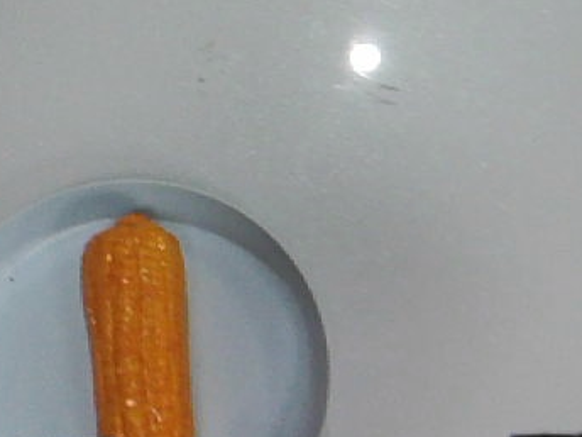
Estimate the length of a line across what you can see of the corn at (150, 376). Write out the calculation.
True size ≈ 3.9 cm
Opposite edges: (93, 380), (189, 374)
Size in pixels = √((189 − 93)² + (380 − 374)²) = 96 px
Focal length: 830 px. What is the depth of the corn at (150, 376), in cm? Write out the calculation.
Depth = focal length × true size ÷ size in pixels = 830 × 3.9 ÷ 96 = 33.7 cm
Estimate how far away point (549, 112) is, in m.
0.407
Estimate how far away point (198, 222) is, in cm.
39.2
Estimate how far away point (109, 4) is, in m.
0.423
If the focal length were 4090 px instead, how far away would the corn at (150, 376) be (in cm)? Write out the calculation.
Depth = focal length × true size ÷ size in pixels = 4090 × 3.9 ÷ 96 = 166.2 cm
